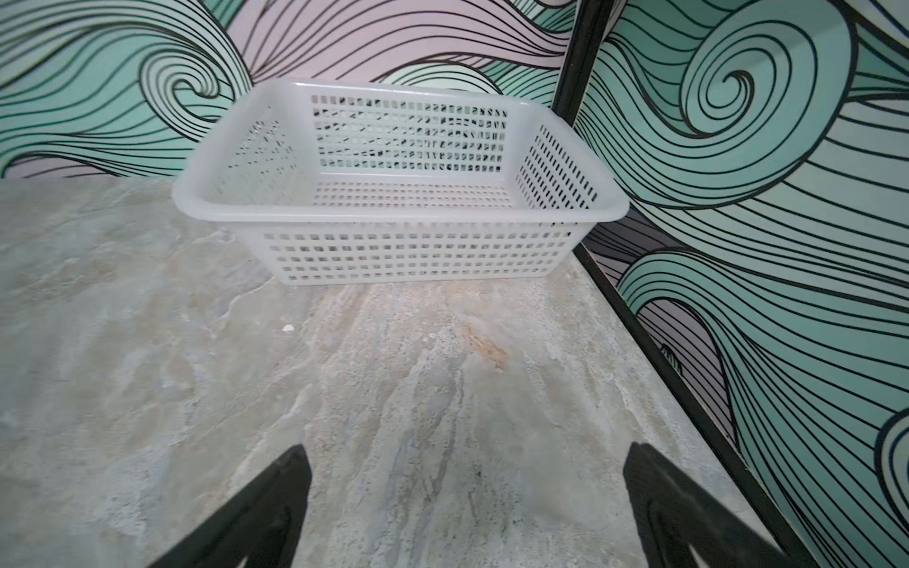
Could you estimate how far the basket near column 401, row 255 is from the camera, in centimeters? About 28.2 centimeters.
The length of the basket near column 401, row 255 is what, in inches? Approximately 13.7 inches.
